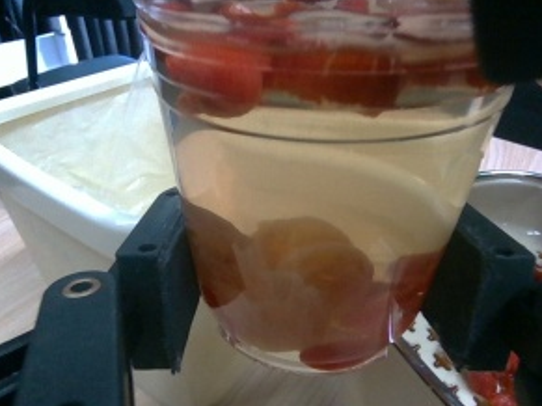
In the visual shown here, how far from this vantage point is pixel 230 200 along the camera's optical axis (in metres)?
0.069

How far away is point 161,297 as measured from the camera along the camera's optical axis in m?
0.075

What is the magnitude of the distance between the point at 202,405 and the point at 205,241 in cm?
19.0

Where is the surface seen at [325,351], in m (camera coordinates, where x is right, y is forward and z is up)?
(0.011, 0.083, -0.030)

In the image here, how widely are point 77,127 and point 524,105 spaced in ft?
4.251

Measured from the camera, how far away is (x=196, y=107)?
6.2 centimetres

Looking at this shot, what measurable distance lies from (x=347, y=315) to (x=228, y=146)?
4.0cm

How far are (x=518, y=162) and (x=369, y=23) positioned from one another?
48.7 cm

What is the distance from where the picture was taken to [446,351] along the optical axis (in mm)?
85

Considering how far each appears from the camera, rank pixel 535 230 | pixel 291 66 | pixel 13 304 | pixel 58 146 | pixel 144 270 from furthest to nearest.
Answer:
pixel 13 304 > pixel 58 146 > pixel 535 230 > pixel 144 270 > pixel 291 66

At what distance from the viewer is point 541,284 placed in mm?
70

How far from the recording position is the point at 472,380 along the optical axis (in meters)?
0.141

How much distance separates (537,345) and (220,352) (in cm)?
17.8

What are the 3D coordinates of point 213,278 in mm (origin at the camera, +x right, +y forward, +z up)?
(-12, 84, -16)

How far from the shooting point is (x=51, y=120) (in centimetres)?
24.6

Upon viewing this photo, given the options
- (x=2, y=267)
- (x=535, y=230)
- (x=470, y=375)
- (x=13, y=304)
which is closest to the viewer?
(x=470, y=375)

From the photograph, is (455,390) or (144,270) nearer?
(144,270)

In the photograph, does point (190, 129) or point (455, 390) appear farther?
point (455, 390)

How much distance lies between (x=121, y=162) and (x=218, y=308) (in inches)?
9.37

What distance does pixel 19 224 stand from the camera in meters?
0.223

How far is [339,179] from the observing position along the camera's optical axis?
62mm

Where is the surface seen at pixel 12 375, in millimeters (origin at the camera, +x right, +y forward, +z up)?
(-42, 65, -28)

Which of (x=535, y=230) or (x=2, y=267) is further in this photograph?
(x=2, y=267)
